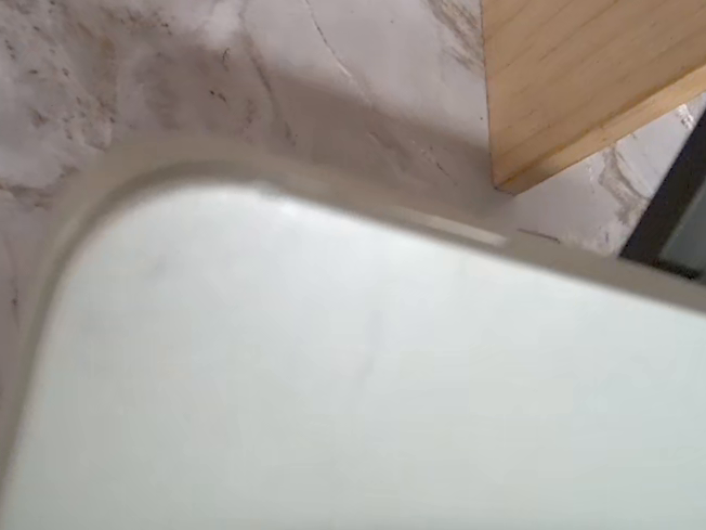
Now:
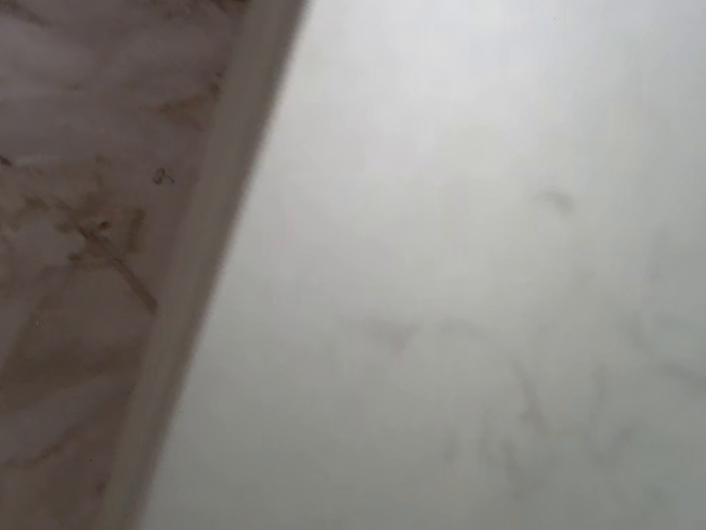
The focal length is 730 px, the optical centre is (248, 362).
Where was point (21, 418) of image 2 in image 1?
out of view
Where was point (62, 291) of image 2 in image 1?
out of view
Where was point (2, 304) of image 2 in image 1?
out of view
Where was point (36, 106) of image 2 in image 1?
out of view
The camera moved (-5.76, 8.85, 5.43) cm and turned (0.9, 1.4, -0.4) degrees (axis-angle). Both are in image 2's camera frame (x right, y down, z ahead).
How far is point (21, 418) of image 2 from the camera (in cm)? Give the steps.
Match in image 1: out of view, so can't triangulate
Depth by eye ≈ 11.9 cm
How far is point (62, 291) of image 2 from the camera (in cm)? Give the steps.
Match in image 1: out of view, so can't triangulate
Depth by eye ≈ 12.7 cm
